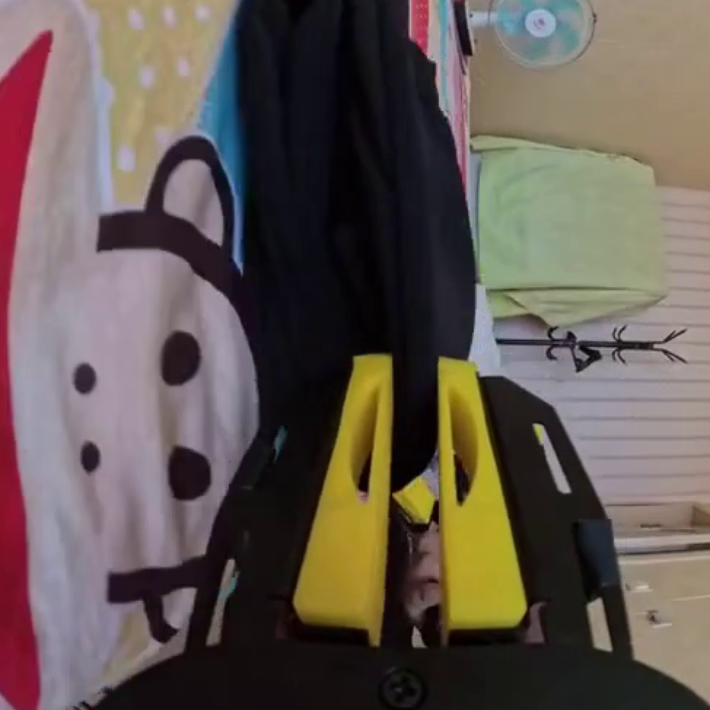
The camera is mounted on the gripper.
From the viewpoint of this photo, the spot at (597, 451) is 6.8 feet away.
Measured point to point, the spot at (597, 451) and the spot at (169, 578) are 8.1 feet apart.
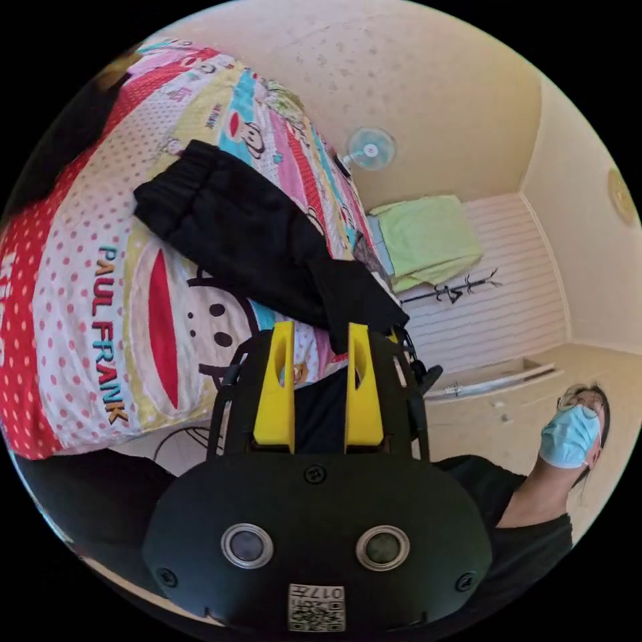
From the viewpoint of this photo, the spot at (445, 362) is 6.6 feet away.
Measured point to point, the spot at (257, 412) and the spot at (242, 313) are 0.7 feet apart.
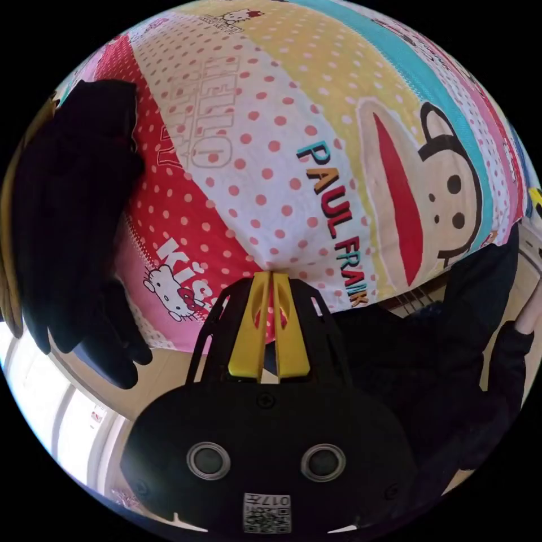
From the viewpoint of this photo, the spot at (313, 154) is 0.3 feet away.
Measured point to point, the spot at (374, 206) and the spot at (313, 154) are 0.2 feet apart.
